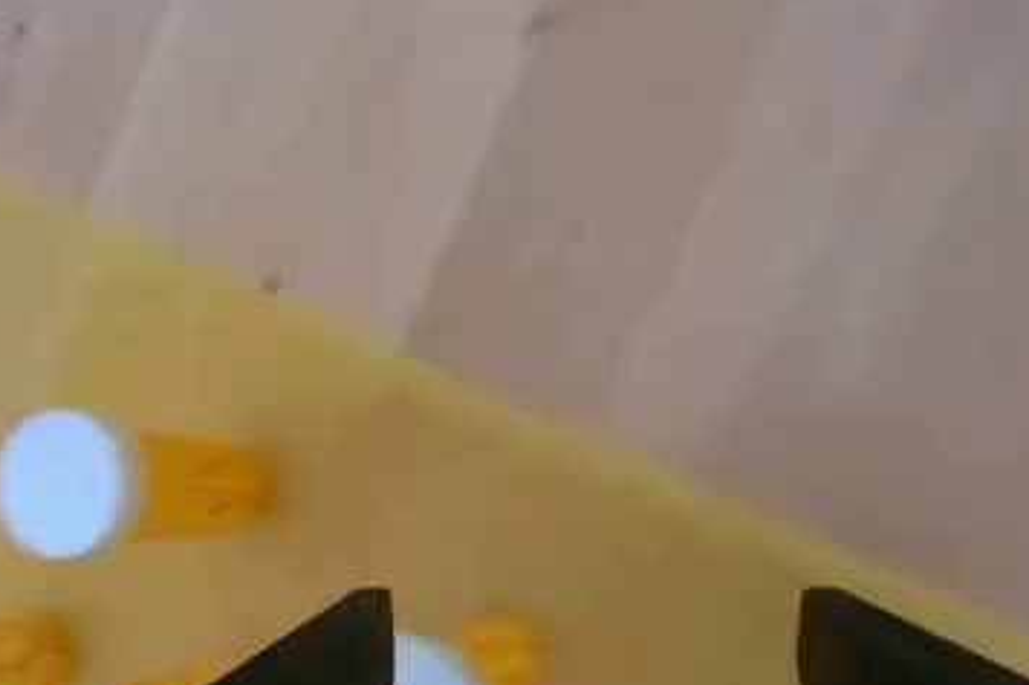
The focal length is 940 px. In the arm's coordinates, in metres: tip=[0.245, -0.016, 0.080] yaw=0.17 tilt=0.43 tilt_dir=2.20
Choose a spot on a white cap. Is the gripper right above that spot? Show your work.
White cap: pixel (67, 478)
Spot straight below the gripper: (650, 572)
Error right in the picture ≈ -0.096 m
Error up in the picture ≈ 0.020 m
Picture right, in the arm's axes = (cos(yaw), sin(yaw)) = (cos(0.17), sin(0.17)) = (0.986, 0.169)
Picture up, in the arm's axes = (-sin(yaw), cos(yaw)) = (-0.169, 0.986)
Move = error right × picture right + error up × picture up = -0.096 × (0.986, 0.169) + 0.020 × (-0.169, 0.986) = (-0.098, 0.003) m
New position = tip + move = (0.245, -0.016) + (-0.098, 0.003) = (0.147, -0.013) m
Length of the move = √((-0.098)² + 0.003²) = 0.098 m
Lined up (within 0.02 m)? 0.098 ≥ 0.02, so no
